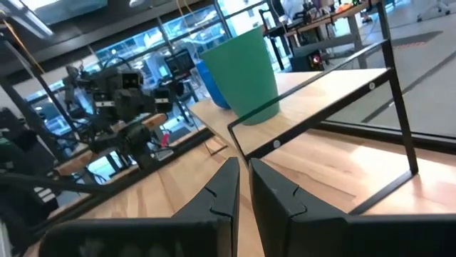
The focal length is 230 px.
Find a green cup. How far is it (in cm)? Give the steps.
Pixel: (236, 61)
Endpoints: (218, 86), (269, 61)
Size in the image = sqrt((269 - 218)**2 + (86 - 61)**2) = 57 px
Physical size ~ 6.5 cm
Distance = focal length * physical size / size in the image = 230 * 6.5 / 57 = 26.2 cm
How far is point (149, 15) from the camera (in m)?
3.800
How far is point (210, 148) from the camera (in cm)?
69.7
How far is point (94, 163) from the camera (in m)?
1.605
